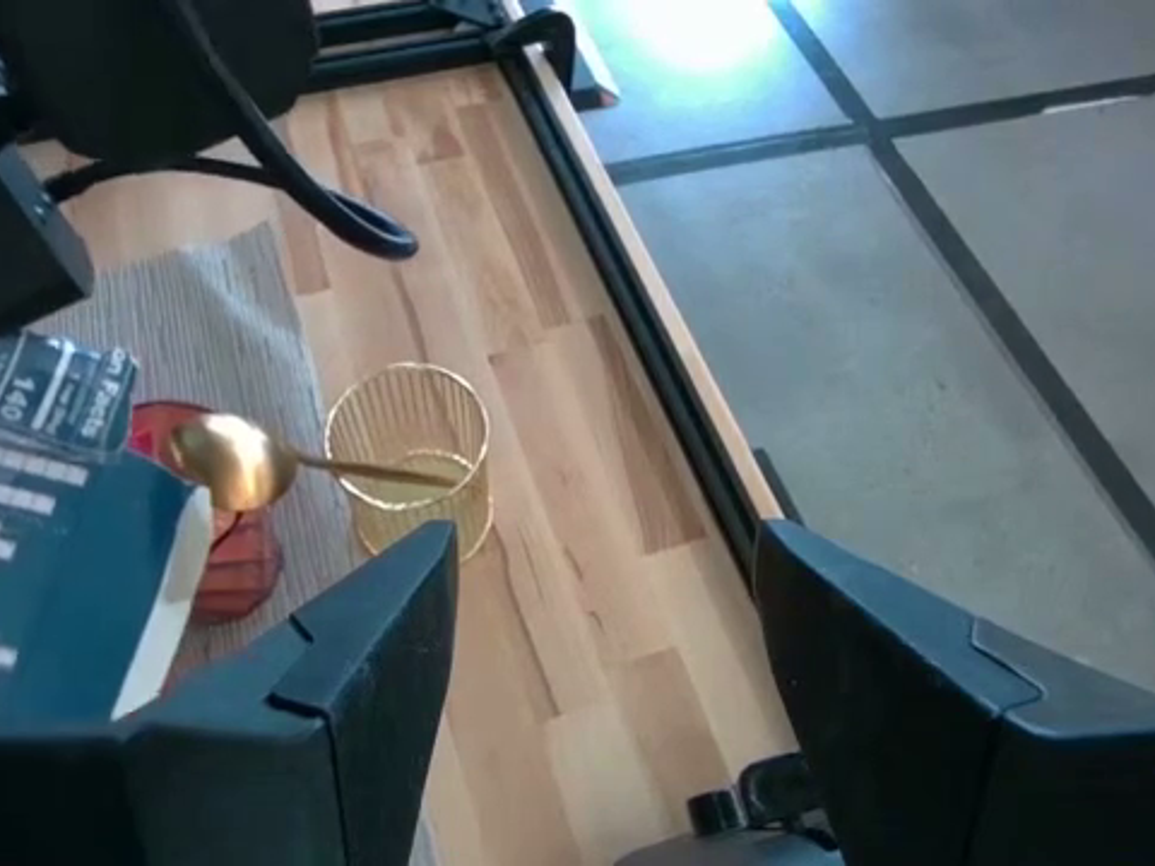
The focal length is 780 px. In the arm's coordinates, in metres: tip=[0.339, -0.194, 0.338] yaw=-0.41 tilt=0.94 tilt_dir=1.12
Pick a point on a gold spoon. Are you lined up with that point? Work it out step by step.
Gold spoon: pixel (232, 458)
Spot straight below the gripper: (534, 838)
Offset right in the image ≈ -0.129 m
Offset up in the image ≈ 0.118 m
Image right, in the arm's axes = (cos(yaw), sin(yaw)) = (cos(-0.41), sin(-0.41)) = (0.917, -0.399)
Image up, in the arm's axes = (-sin(yaw), cos(yaw)) = (0.399, 0.917)
Move = offset right × image right + offset up × image up = -0.129 × (0.917, -0.399) + 0.118 × (0.399, 0.917) = (-0.071, 0.160) m
New position = tip + move = (0.339, -0.194) + (-0.071, 0.160) = (0.268, -0.034) m
Distance to move = √((-0.071)² + 0.160²) = 0.175 m
Lined up (within 0.02 m)? 0.175 ≥ 0.02, so no
